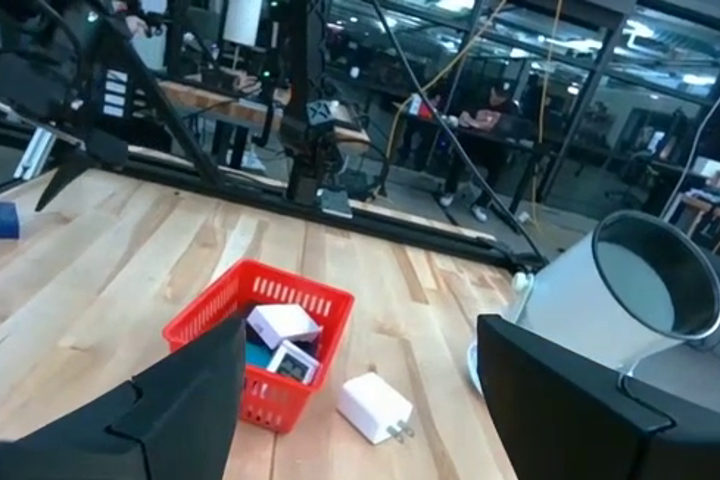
How big is the sideways gap from the hand to the white plug block at (376, 407), and which way?
=> Right: 0.027 metres
How far ahead of the fingertips is the white plug block at (376, 407), measured along the gripper's pointing direction?
=> 0.198 metres
To aim the TCP right at the white plug block at (376, 407), is that up or down in the image?
=> Down
